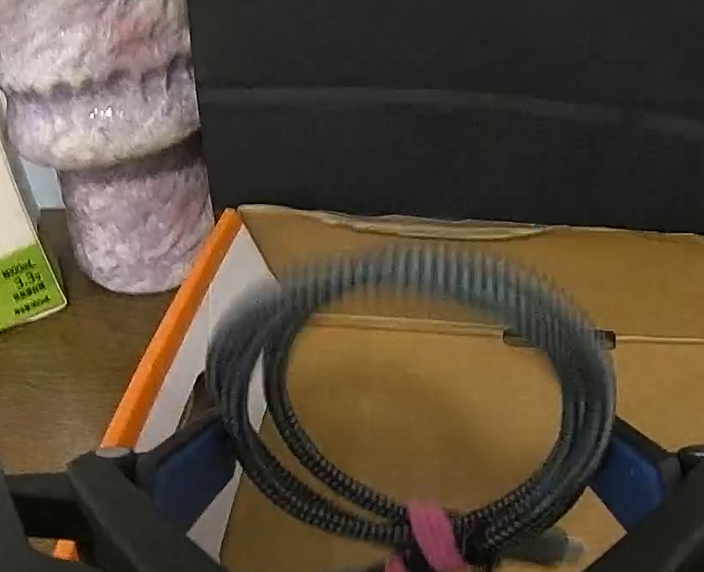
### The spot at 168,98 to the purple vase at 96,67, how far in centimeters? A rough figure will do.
4

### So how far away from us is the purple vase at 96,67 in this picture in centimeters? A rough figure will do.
26

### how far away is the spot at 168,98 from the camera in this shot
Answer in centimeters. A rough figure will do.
28

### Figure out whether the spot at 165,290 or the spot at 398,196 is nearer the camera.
spot at 398,196

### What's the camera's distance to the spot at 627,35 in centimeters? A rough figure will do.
22

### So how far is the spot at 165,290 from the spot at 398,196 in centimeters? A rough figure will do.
16

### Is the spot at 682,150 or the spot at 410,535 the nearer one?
spot at 410,535

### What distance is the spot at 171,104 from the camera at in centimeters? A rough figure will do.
28

